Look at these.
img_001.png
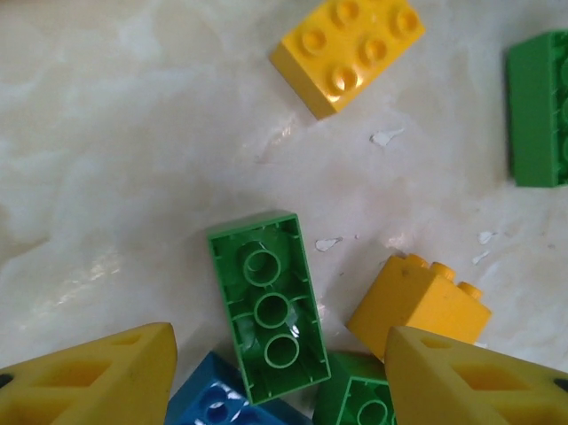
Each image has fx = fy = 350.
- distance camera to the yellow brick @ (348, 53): 4.8 inches
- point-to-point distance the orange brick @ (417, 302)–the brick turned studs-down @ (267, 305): 2.2 inches
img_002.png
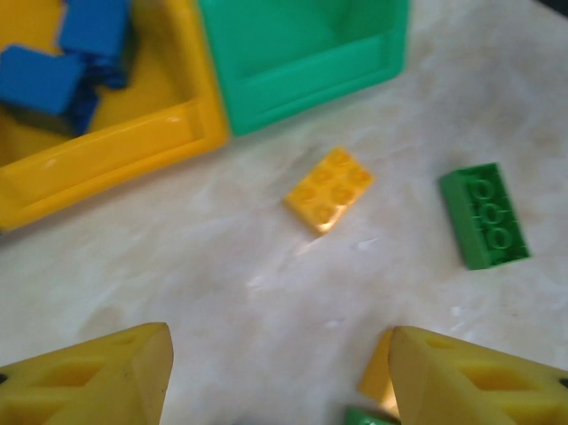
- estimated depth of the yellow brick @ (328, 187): 8.0 inches
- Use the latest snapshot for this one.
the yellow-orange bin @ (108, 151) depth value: 6.6 inches
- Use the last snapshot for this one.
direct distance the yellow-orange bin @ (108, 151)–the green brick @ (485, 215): 8.8 inches
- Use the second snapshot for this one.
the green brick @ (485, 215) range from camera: 8.7 inches
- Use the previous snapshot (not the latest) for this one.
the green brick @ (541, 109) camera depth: 5.7 inches
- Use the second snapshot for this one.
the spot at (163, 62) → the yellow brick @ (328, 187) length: 5.2 inches
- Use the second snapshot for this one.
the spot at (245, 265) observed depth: 8.1 inches
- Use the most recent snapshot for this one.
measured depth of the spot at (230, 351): 7.6 inches
